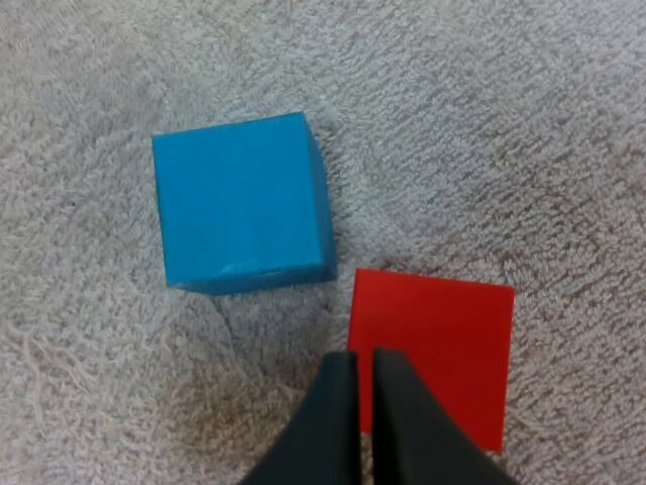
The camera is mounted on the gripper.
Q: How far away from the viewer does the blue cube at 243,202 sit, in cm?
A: 14.7 centimetres
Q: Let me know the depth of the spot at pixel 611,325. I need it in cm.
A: 17.9 centimetres
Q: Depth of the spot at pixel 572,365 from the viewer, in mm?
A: 179 millimetres
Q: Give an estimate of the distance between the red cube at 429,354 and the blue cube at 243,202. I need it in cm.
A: 5.7 centimetres
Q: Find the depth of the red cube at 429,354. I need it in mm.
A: 143 millimetres
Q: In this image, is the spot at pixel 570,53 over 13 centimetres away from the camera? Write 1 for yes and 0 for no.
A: 1
